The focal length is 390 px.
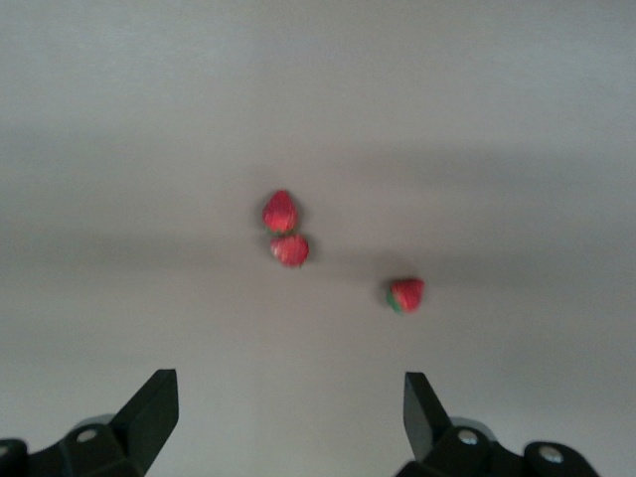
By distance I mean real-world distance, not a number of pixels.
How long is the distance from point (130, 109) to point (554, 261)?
16.34 inches

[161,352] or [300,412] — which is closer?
[161,352]

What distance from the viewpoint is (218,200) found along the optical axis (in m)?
0.355

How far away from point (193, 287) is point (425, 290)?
0.234 meters

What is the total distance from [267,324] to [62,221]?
8.76 inches

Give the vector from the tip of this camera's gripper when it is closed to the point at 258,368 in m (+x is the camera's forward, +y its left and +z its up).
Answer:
(0.258, 0.057, -0.081)

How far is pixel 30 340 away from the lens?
1.353 feet

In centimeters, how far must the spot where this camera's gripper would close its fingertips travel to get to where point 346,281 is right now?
22.3

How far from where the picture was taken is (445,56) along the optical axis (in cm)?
30.9

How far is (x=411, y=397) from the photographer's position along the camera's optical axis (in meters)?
0.136

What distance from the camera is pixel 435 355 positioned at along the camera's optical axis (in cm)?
41.3

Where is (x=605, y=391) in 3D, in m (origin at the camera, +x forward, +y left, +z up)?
(0.428, -0.320, -0.170)

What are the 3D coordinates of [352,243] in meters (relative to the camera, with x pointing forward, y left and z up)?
(0.369, -0.030, -0.004)

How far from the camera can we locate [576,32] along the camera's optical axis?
0.301m

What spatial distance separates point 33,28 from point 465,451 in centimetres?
40.5

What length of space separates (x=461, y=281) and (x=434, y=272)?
0.097 ft

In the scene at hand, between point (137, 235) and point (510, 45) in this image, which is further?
point (137, 235)

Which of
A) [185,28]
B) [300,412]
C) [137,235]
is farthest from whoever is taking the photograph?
[300,412]

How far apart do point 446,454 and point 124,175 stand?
346 millimetres

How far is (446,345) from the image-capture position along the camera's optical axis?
408 mm

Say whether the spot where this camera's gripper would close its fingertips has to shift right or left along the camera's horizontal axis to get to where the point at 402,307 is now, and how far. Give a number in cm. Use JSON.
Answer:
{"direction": "right", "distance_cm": 8.9}

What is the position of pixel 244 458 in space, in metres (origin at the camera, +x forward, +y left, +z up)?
(0.470, 0.093, -0.269)

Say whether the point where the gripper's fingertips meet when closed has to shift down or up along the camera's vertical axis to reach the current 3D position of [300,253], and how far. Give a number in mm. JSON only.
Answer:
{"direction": "up", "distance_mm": 47}

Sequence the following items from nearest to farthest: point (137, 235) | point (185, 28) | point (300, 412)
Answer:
point (185, 28) → point (137, 235) → point (300, 412)

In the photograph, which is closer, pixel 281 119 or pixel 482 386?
pixel 281 119

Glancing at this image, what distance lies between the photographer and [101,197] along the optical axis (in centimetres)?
35.5

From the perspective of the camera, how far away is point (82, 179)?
34.9cm
